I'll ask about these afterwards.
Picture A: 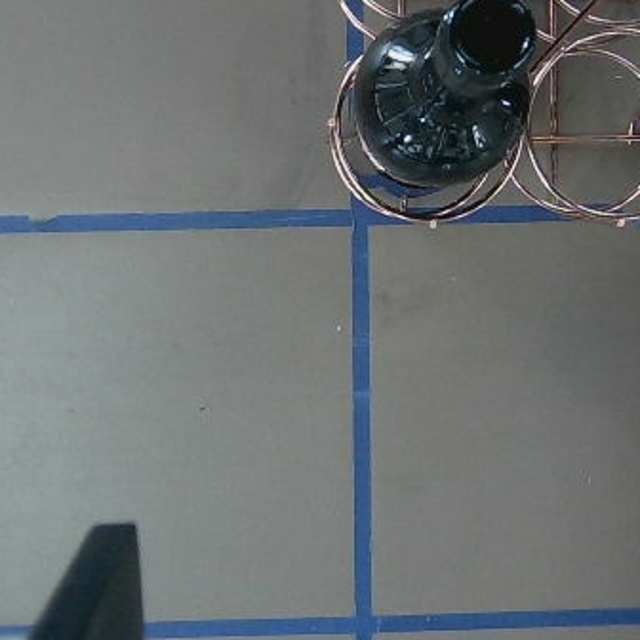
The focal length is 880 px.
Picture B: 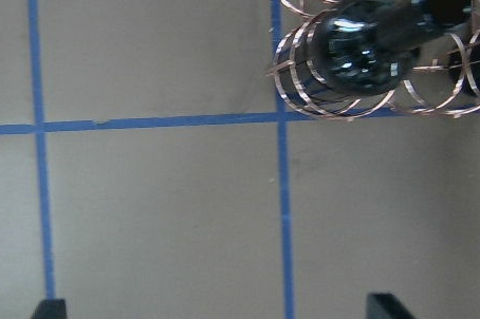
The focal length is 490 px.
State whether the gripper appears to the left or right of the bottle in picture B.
Left.

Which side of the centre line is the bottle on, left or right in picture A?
Right.

